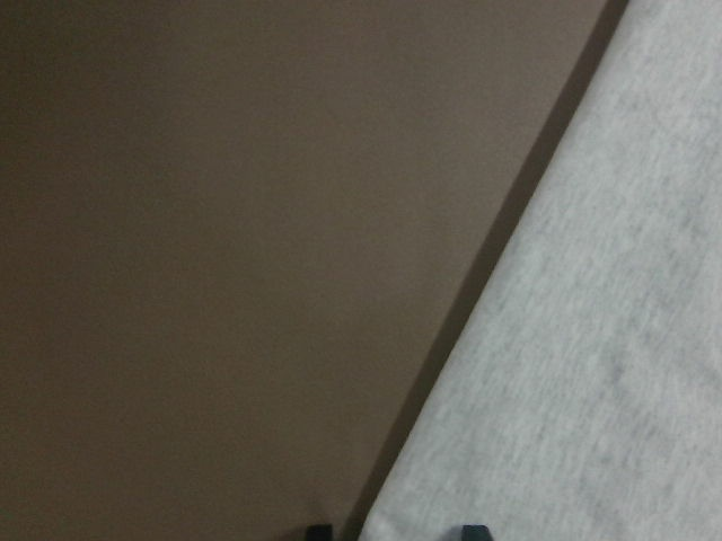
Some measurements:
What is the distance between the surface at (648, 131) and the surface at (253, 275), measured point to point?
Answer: I'd say 14.5 centimeters.
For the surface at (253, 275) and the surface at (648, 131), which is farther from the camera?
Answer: The surface at (648, 131), by depth.
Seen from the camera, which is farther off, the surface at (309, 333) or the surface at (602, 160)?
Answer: The surface at (602, 160) sits farther back.
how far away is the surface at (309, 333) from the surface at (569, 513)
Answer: 10.4 centimeters
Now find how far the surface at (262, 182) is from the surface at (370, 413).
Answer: About 7.5 centimeters, straight-line.
